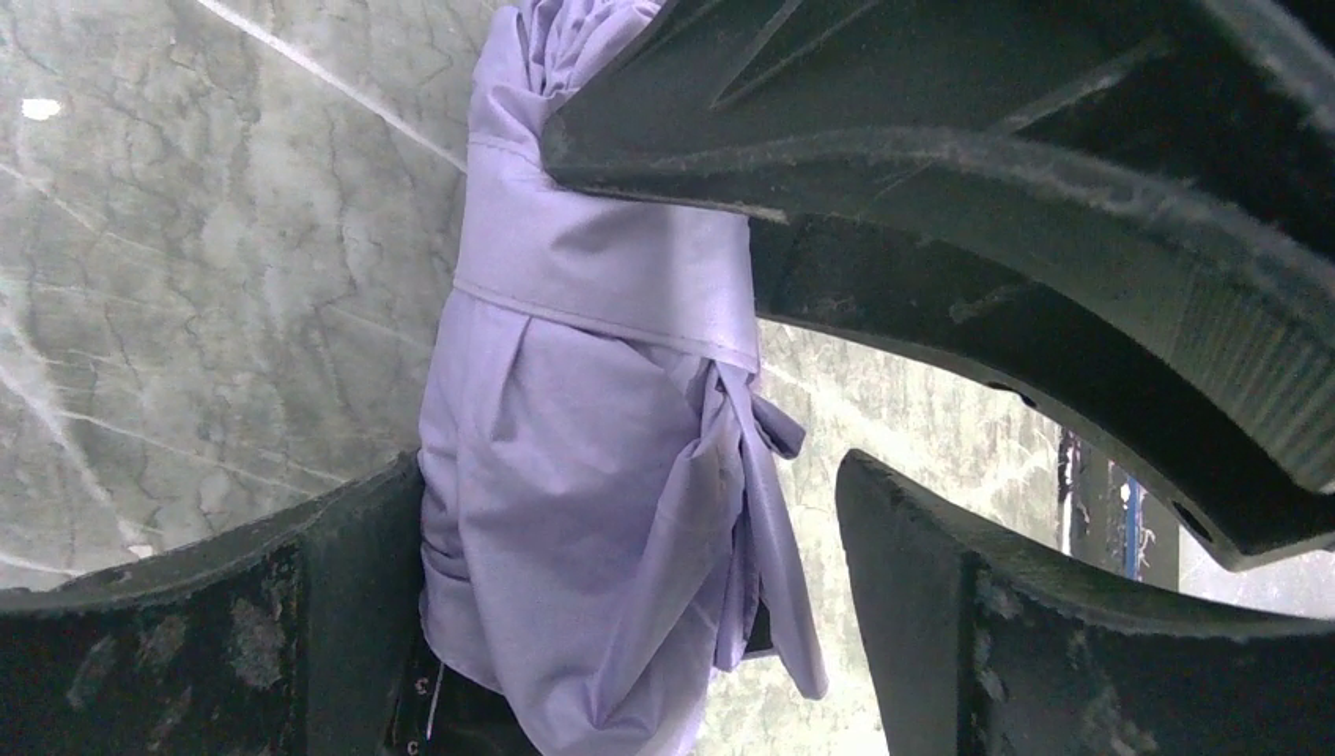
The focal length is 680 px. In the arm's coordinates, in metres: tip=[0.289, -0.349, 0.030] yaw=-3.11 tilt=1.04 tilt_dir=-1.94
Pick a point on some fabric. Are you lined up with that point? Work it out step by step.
Fabric: at (610, 544)
Spot straight below the gripper: (637, 462)
Gap right in the image ~ -0.020 m
Gap up in the image ~ -0.011 m
Image right, in the arm's axes = (cos(yaw), sin(yaw)) = (cos(-3.11), sin(-3.11)) = (-1.000, -0.032)
Image up, in the arm's axes = (-sin(yaw), cos(yaw)) = (0.032, -1.000)
Move = gap right * image right + gap up * image up = -0.020 * (-1.000, -0.032) + (-0.011) * (0.032, -1.000) = (0.020, 0.012) m
Target = tip + move = (0.289, -0.349) + (0.020, 0.012) = (0.309, -0.337) m
Length of the move = sqrt(0.020**2 + 0.012**2) = 0.023 m
Lined up (within 0.02 m)? 0.023 >= 0.02, so no
